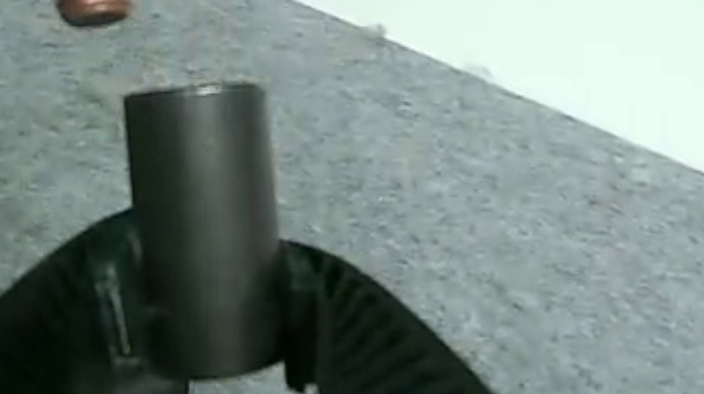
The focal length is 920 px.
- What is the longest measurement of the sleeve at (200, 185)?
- 3.8 centimeters.
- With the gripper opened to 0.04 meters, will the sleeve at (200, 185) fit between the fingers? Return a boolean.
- True
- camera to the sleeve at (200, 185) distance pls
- 12.4 centimeters.
